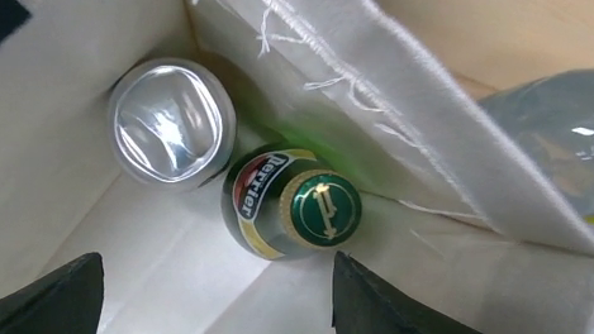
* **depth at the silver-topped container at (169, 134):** 20.3 cm
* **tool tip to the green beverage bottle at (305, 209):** 3.9 cm
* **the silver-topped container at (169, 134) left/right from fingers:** left: 2.1 cm
